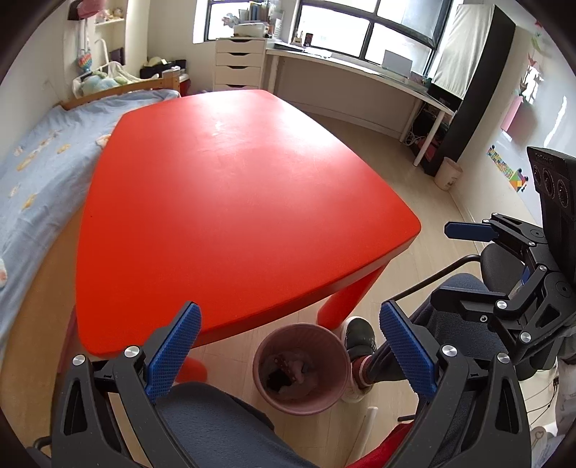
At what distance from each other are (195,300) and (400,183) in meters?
1.49

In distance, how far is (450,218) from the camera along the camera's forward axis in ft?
4.03

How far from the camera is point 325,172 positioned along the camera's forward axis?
36.7 centimetres

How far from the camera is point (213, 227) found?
0.26 meters

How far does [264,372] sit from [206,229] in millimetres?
475

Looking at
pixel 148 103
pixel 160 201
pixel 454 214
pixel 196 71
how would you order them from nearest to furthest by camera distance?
pixel 160 201
pixel 148 103
pixel 454 214
pixel 196 71

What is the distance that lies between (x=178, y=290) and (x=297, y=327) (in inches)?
12.93

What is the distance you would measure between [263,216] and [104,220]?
235 millimetres

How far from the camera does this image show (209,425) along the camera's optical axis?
0.15m

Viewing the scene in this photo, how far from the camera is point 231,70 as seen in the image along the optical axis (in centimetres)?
111.2

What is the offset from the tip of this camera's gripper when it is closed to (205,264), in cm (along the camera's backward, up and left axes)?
(-9.5, 1.2, 9.2)

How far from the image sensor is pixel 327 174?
1.196ft

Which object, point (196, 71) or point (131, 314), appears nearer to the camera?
point (131, 314)

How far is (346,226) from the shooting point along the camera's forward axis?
29.4 centimetres

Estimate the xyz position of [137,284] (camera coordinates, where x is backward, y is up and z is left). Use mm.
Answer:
(-193, -44, 165)

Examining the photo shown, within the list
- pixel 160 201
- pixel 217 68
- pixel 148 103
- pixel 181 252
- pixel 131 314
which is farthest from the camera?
pixel 217 68

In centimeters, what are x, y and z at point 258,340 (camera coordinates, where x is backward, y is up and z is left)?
(-62.1, -29.2, 9.8)

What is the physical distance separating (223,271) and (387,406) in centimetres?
70.1

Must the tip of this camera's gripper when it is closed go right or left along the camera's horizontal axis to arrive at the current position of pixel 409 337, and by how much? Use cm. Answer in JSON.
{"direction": "right", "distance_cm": 5.0}

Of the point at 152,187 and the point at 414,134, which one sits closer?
the point at 152,187

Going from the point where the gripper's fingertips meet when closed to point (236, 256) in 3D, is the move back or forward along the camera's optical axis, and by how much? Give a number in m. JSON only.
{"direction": "forward", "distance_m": 0.107}

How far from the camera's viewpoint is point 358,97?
1.63m

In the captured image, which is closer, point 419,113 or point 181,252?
point 181,252

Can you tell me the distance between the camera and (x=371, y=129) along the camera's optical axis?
1863mm

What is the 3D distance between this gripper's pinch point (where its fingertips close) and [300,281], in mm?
102

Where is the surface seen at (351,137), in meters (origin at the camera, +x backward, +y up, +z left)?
(-1.626, 0.870, -0.501)

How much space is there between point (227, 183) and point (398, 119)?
2.11 m
